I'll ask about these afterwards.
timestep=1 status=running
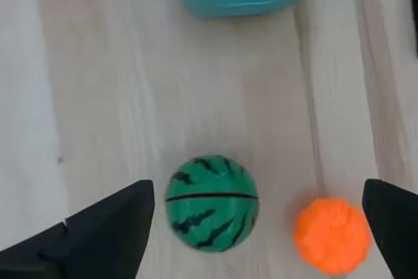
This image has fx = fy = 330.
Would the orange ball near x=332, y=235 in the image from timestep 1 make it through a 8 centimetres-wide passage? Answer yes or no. Yes.
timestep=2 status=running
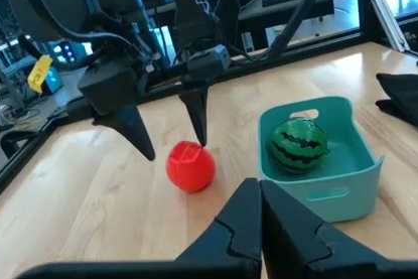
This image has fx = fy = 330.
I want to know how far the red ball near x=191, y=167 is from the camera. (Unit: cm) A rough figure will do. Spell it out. Thirty-six centimetres.
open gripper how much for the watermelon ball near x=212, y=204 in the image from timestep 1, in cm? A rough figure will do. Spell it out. Six centimetres.
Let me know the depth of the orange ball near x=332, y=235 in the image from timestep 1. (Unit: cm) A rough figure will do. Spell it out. Twenty-one centimetres.
